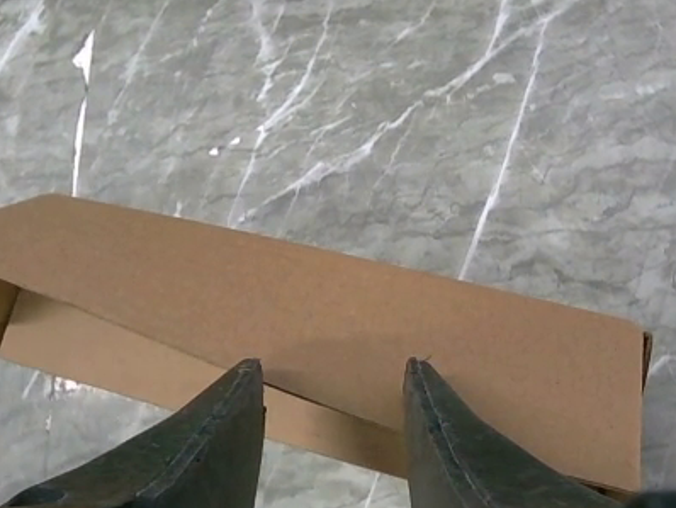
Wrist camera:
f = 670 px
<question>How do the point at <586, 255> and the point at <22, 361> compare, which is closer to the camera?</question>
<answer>The point at <22, 361>.</answer>
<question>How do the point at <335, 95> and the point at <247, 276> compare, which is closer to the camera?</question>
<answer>The point at <247, 276>.</answer>
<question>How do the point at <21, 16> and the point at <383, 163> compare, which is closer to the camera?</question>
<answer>The point at <383, 163>.</answer>
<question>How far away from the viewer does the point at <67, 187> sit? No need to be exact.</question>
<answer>32 centimeters.</answer>
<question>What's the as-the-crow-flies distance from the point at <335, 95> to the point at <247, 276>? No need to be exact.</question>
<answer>16 centimeters.</answer>
